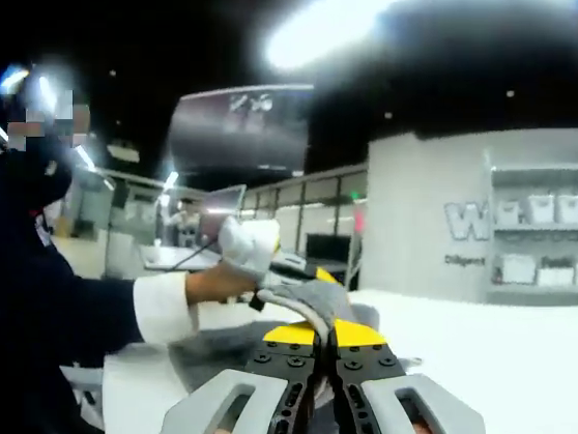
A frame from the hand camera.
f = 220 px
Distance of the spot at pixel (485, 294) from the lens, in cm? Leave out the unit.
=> 124.0
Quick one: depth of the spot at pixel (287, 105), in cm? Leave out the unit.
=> 68.5
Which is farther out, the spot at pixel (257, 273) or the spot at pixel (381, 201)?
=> spot at pixel (381, 201)
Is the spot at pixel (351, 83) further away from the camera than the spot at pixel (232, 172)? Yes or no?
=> yes
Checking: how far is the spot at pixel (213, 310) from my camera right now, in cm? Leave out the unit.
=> 56.1
